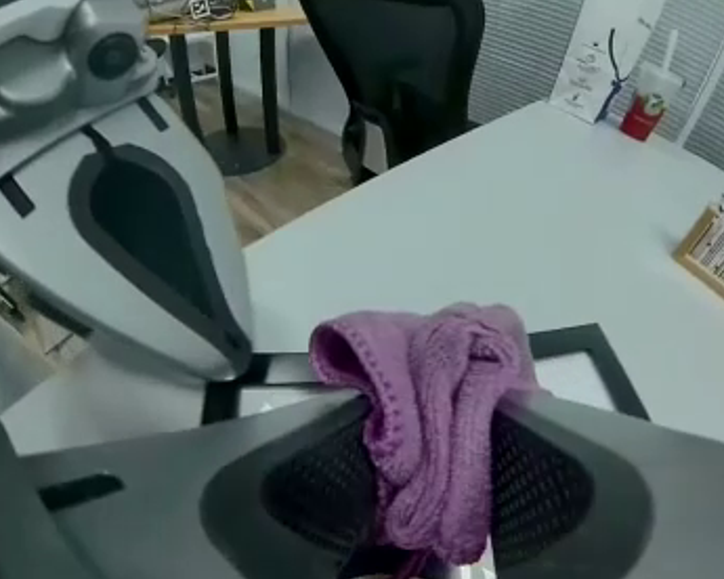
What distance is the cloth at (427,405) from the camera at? 8.2 centimetres
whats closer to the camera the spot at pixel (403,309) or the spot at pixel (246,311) the spot at pixel (246,311)
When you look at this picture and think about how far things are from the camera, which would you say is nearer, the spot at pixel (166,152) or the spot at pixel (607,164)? the spot at pixel (166,152)
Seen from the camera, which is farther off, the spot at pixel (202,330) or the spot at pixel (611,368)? the spot at pixel (611,368)
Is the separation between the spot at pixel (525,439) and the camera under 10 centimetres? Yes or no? yes
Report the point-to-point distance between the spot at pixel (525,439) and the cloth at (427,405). 2.6 centimetres
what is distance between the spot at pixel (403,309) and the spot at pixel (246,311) 8.5 centimetres
